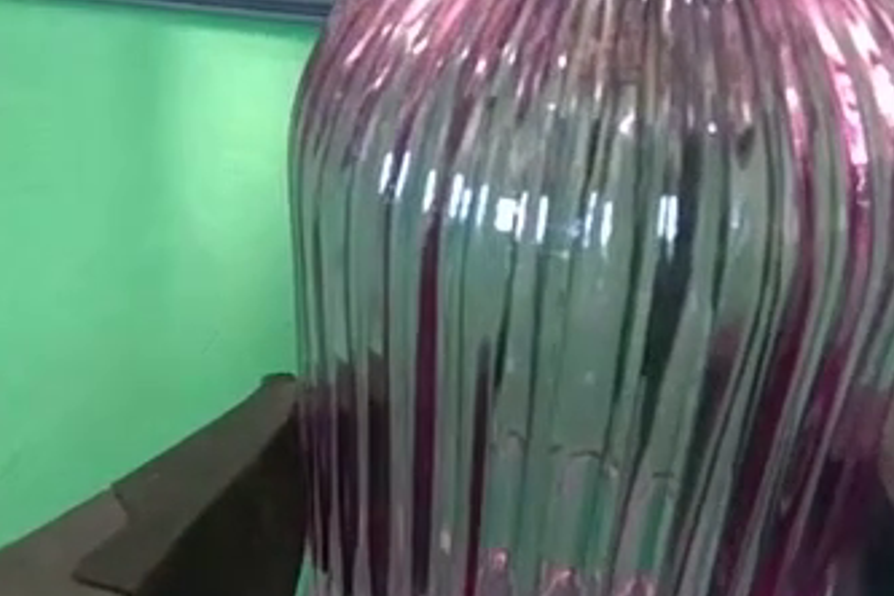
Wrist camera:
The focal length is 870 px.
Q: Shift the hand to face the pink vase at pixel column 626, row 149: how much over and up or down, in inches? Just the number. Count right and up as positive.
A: [+0.1, +1.6]
